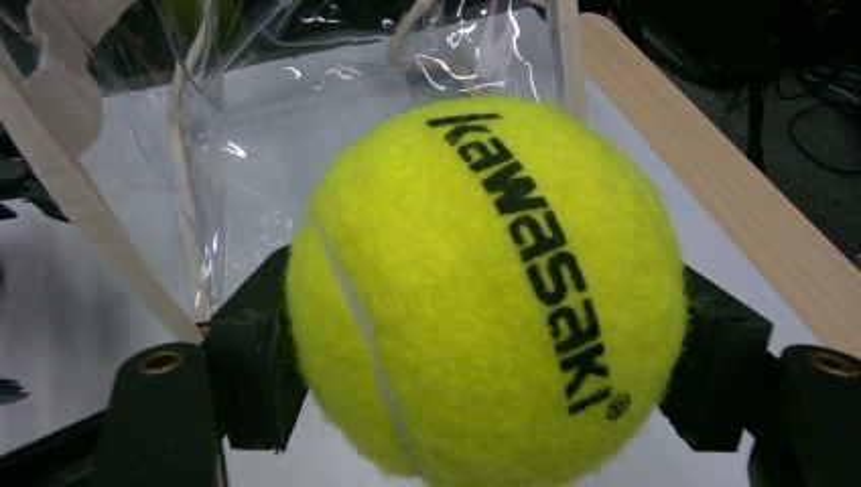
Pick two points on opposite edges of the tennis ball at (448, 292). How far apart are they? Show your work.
Actual size ≈ 5.9 cm
Edge pixels: (287, 292), (685, 292)
Size in pixels = 685 − 287 = 398 px
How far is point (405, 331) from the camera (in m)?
0.055
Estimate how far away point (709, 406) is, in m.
0.073
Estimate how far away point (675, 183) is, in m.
0.344
